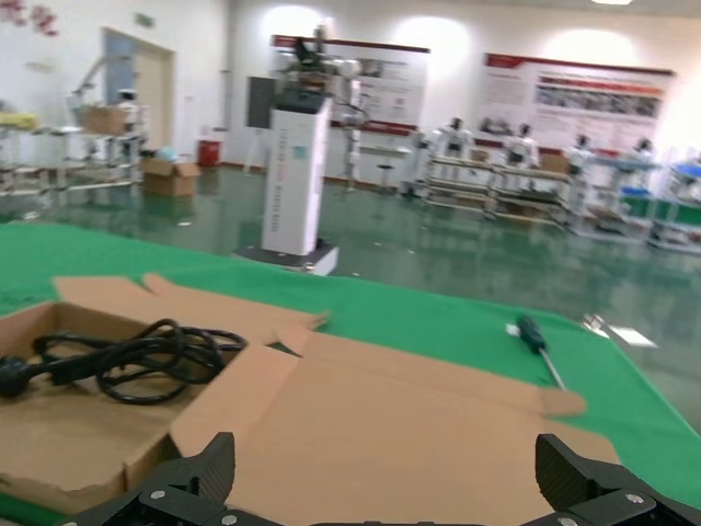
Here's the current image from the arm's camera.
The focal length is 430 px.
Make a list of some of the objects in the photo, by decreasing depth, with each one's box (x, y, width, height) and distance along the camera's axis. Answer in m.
1. red bin: [198, 140, 23, 28]; 7.174 m
2. brown cardboard box: [471, 149, 20, 13]; 6.464 m
3. wall poster board: [272, 35, 158, 101]; 6.441 m
4. wall poster board: [474, 54, 201, 97]; 5.995 m
5. brown cardboard box: [541, 153, 29, 21]; 5.914 m
6. brown cardboard box: [141, 159, 59, 37]; 5.123 m
7. brown cardboard box: [81, 106, 46, 31]; 4.580 m
8. white robot pedestal: [235, 89, 103, 186]; 2.431 m
9. screwdriver: [517, 316, 50, 74]; 0.632 m
10. black power cable: [0, 319, 248, 86]; 0.395 m
11. brown cardboard box: [0, 304, 192, 209]; 0.341 m
12. open cardboard box: [0, 276, 617, 250]; 0.335 m

